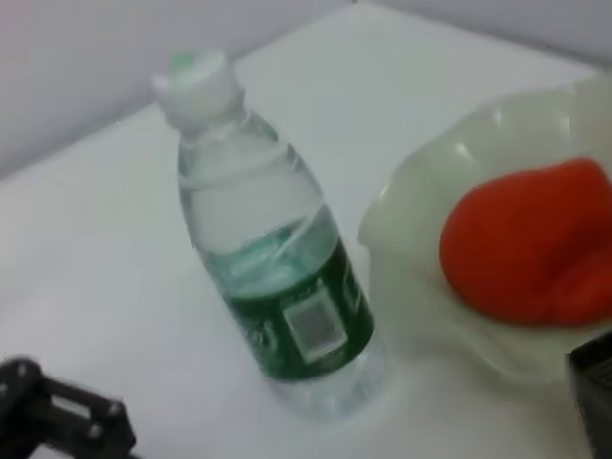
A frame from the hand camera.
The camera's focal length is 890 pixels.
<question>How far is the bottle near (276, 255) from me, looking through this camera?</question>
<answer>About 36.4 centimetres.</answer>
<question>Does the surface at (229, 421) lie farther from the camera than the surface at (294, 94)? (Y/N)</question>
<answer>N.</answer>
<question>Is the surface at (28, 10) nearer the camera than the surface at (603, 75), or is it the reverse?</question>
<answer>The surface at (603, 75).</answer>
